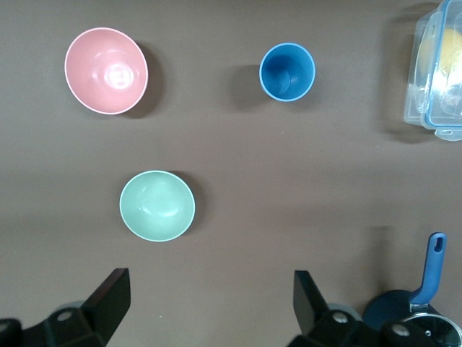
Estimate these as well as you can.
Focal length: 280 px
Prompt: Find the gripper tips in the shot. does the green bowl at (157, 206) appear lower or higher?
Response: higher

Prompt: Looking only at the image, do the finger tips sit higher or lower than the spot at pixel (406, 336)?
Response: higher

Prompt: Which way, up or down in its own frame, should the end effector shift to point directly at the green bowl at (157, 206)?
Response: down

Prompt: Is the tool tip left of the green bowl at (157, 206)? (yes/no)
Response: no

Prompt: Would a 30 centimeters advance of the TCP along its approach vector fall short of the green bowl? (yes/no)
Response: yes

